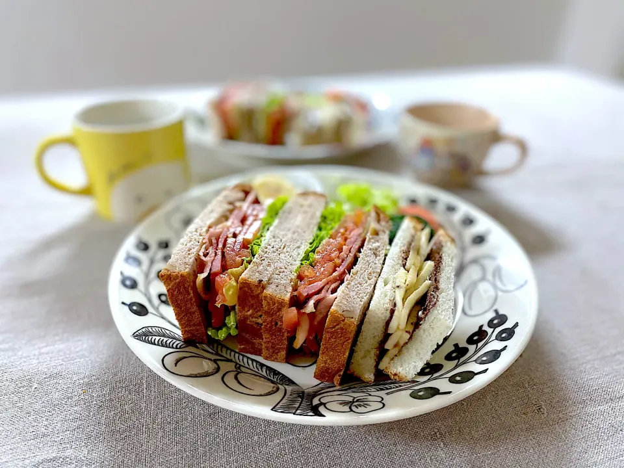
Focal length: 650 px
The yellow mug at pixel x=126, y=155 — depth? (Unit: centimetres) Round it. I'd estimate 50 cm.
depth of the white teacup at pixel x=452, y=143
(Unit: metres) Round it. I'd say 0.56 m.
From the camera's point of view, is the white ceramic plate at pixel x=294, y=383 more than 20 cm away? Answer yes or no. Yes.
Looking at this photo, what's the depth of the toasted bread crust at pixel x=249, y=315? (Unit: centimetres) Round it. 38 cm, roughly.
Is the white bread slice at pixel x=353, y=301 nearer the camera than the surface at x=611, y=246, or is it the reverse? The closer one is the white bread slice at pixel x=353, y=301.
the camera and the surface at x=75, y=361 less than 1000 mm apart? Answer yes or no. Yes.
